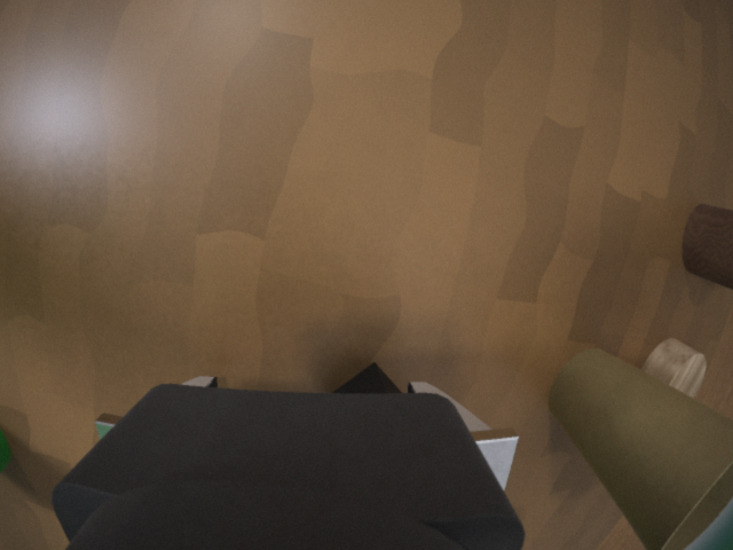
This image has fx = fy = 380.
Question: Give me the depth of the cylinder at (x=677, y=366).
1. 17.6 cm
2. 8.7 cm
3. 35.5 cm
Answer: 1.

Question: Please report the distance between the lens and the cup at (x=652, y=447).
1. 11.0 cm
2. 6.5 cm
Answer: 1.

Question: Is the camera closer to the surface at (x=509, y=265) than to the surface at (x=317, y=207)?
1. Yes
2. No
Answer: 2.

